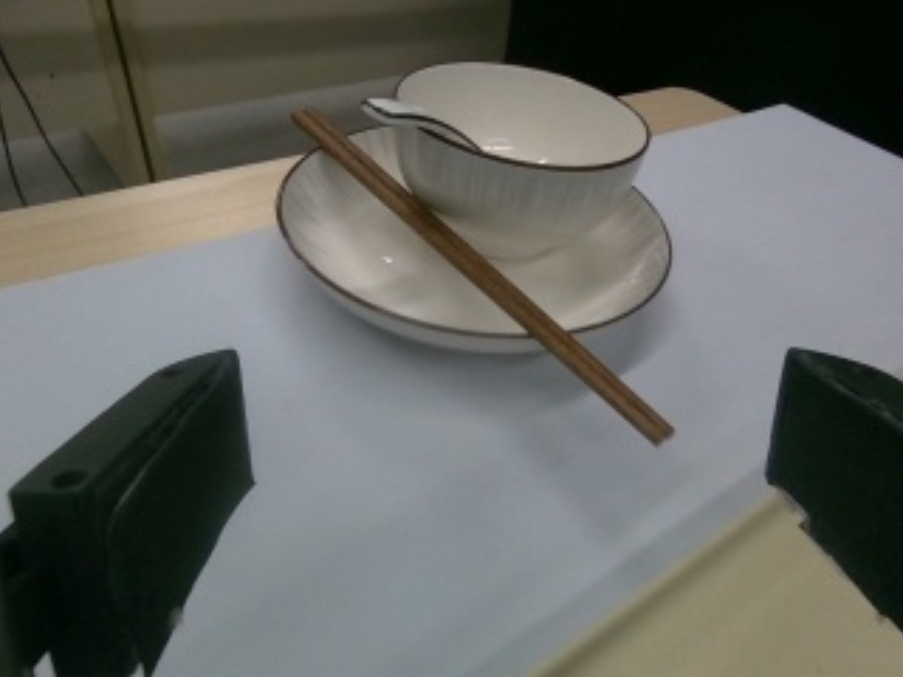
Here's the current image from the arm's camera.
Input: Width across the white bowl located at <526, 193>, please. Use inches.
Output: Approximately 3.9 inches.
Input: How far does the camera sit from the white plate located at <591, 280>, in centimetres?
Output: 29.0 centimetres from the camera.
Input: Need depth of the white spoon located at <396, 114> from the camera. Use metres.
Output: Approximately 0.215 metres.
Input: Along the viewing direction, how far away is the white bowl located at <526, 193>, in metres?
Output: Approximately 0.239 metres.
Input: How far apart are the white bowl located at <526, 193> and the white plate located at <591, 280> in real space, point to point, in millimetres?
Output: About 69 millimetres.
